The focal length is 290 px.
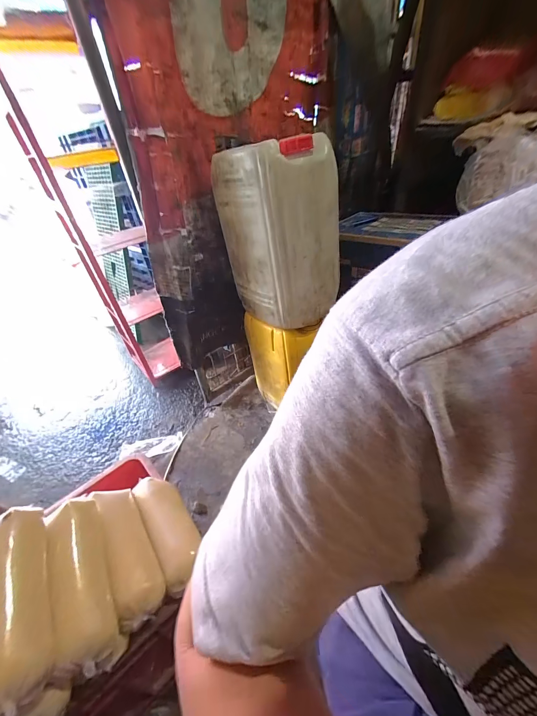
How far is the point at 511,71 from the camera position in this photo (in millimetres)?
608

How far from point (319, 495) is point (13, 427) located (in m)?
1.745

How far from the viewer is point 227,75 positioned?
66.9 centimetres

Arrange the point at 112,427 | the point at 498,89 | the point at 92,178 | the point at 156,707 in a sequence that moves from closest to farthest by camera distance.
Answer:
the point at 156,707 → the point at 498,89 → the point at 112,427 → the point at 92,178

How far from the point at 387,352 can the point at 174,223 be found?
30.59 inches

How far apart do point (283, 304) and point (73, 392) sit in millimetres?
1336

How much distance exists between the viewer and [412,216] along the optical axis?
0.828 m

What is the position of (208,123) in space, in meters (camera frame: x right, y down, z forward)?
(-0.151, -0.593, 0.727)

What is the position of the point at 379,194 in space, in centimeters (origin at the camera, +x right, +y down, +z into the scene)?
(52.6, -78.0, 136.8)

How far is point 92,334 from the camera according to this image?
1962 mm

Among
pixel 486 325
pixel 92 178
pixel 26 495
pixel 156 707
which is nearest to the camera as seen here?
pixel 486 325

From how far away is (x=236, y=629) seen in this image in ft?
0.490

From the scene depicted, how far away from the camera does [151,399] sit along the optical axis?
1387 millimetres

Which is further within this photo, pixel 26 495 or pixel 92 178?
pixel 92 178

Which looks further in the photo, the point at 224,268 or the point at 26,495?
the point at 26,495

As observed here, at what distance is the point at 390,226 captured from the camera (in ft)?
2.645

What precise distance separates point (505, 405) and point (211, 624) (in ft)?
0.595

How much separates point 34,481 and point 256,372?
0.944 m

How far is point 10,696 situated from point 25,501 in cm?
97.3

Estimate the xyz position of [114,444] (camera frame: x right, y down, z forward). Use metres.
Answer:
(-0.644, 0.359, 1.198)

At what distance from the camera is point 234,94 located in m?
0.707

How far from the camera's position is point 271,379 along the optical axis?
98.0 centimetres

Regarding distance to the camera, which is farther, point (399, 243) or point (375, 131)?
point (375, 131)
